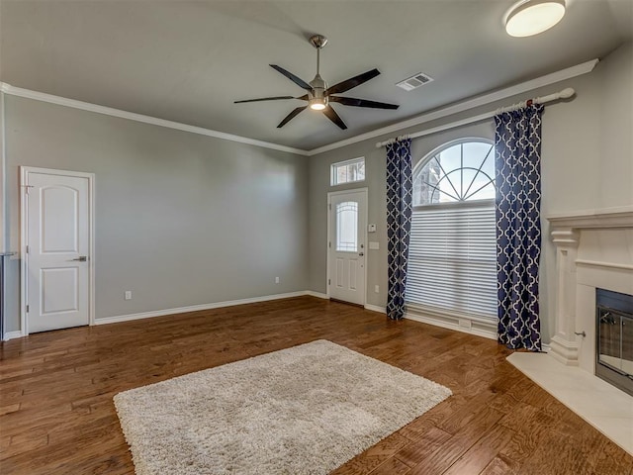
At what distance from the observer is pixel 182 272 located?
5.25 metres

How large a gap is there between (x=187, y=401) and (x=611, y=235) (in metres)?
3.97

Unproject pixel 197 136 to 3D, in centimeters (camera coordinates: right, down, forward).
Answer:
(-211, -180, 539)

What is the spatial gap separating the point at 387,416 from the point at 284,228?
474 centimetres

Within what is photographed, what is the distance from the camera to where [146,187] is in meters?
4.90

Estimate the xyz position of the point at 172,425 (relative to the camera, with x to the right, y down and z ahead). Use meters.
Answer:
(-1.01, 1.31, 2.13)

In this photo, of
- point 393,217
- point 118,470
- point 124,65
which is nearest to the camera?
point 118,470

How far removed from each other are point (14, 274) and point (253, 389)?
369cm

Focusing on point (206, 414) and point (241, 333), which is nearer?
point (206, 414)

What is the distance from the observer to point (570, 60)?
3.17 meters

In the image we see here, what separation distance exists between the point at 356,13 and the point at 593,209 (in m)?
2.91

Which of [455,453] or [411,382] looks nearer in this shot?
[455,453]

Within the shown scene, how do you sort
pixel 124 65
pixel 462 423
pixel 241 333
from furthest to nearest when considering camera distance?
1. pixel 241 333
2. pixel 124 65
3. pixel 462 423

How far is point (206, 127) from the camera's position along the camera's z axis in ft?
17.5

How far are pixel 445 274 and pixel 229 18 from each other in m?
4.07

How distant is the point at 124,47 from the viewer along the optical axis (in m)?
3.05

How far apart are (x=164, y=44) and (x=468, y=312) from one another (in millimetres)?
4827

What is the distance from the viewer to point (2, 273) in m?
3.73

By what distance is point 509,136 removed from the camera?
12.2ft

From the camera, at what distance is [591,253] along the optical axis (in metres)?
2.98

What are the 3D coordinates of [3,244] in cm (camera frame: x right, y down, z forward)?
(-390, 9, 378)

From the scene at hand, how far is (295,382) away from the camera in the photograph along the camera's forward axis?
2.77m

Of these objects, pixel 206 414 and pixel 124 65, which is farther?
pixel 124 65
